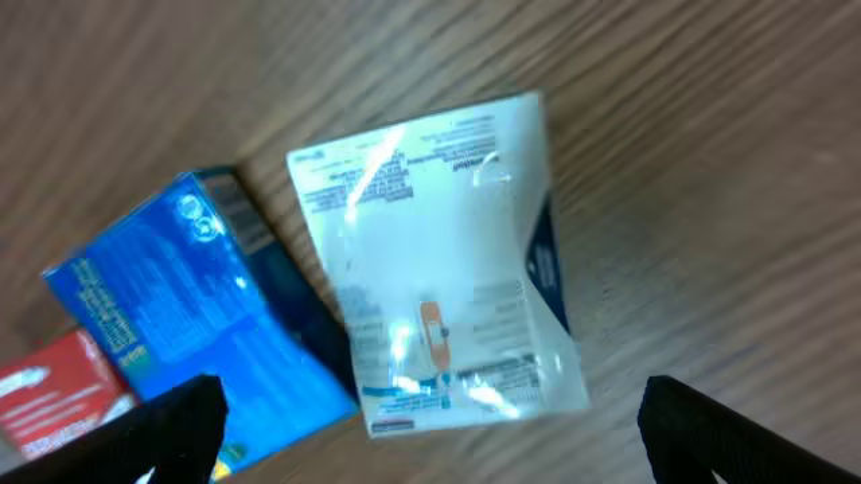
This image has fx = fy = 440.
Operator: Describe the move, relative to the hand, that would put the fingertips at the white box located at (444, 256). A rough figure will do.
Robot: 6 mm to the right, then 8 mm up, then 54 mm forward
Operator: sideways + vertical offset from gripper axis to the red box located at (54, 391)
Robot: 163 mm to the left, then 68 mm down
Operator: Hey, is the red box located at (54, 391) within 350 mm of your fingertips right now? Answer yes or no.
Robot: yes
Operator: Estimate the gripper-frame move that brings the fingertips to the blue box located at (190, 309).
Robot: 91 mm to the left, then 23 mm down, then 68 mm forward
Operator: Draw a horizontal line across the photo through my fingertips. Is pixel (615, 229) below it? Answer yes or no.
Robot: no
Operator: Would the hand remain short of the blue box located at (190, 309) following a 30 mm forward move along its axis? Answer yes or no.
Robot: yes
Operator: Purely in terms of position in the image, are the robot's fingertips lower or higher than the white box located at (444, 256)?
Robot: lower
